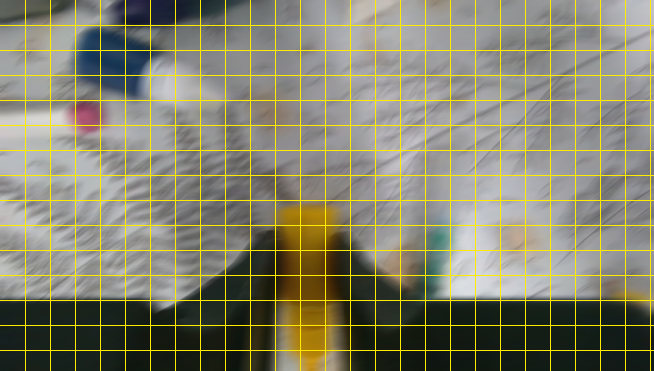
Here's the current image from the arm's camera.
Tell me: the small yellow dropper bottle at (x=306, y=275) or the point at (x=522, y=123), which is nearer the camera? small yellow dropper bottle at (x=306, y=275)
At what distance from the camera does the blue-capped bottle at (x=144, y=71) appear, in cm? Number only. 13.5
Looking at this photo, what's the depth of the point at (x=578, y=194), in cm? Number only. 15.6
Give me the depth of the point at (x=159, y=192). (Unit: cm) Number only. 15.3
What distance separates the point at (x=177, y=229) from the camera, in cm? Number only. 15.4
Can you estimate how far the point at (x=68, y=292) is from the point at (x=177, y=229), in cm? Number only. 5.1
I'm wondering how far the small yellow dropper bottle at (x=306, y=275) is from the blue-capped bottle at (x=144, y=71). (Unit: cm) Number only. 8.9
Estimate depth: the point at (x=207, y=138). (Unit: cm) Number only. 15.3
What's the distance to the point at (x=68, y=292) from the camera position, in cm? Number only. 15.3
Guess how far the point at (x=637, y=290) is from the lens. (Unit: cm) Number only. 15.7
